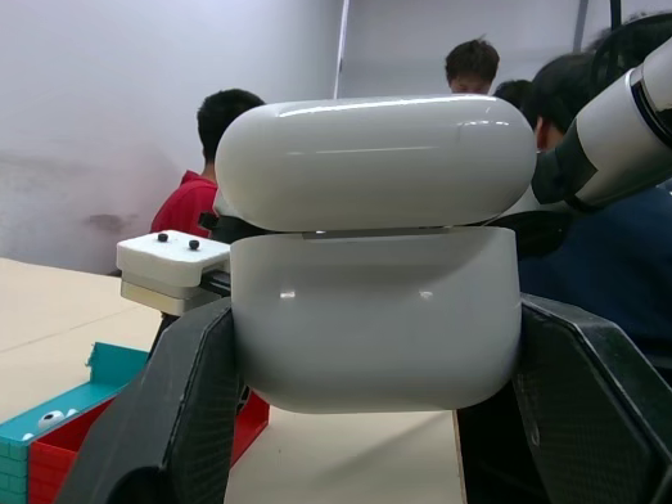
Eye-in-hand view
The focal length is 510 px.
Question: Judge whether the surface at (306, 356) lies more than 5.5 cm away from the camera. Answer in JSON.
Answer: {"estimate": true}

Question: Please tell me the depth of the surface at (555, 491) as seen from the camera. (in cm) Answer in JSON.
Answer: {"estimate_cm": 7.5}

Question: Is the distance from the camera to the surface at (8, 475) smaller than the distance from the camera to the surface at (492, 324)? Answer in JSON.
Answer: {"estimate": false}

Question: Find the depth of the surface at (330, 139). (in cm) Answer in JSON.
Answer: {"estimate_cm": 7.7}

Question: Would you say the surface at (366, 399) lies more than 10 cm from where the camera is? Answer in JSON.
Answer: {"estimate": false}

Question: Find the real distance, not the image one, between the surface at (330, 139) and the surface at (555, 491). (in cm) Answer in JSON.
Answer: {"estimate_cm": 6.3}

Question: Using depth, how far is the surface at (8, 475) from the surface at (491, 323), in cm? Answer in JSON.
Answer: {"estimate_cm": 26.2}

